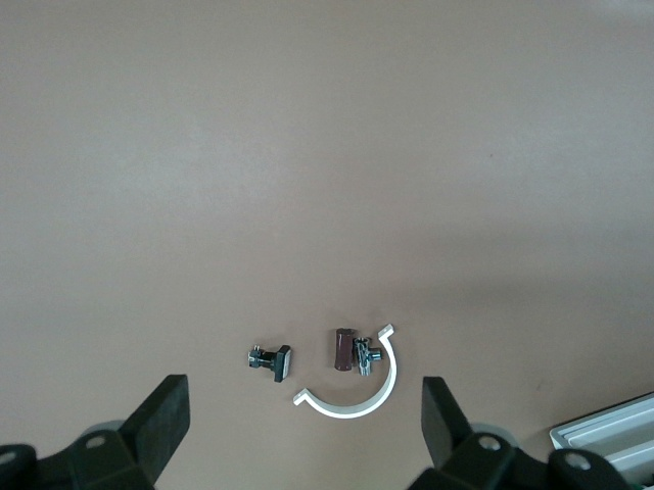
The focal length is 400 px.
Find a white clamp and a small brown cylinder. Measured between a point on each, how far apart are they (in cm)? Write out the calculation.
White clamp: at (332, 410), depth: about 63.8 cm
Small brown cylinder: at (343, 334), depth: about 61.5 cm
Gap across the image: about 13.0 cm
Depth gap = 63.8 - 61.5 = 2.3 cm
Straight-line distance = sqrt(gap across the image^2 + depth gap^2) = sqrt(13.0^2 + 2.3^2) = 13.2 cm
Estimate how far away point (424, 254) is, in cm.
62.1
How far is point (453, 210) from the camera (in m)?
0.612
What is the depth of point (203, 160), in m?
0.604
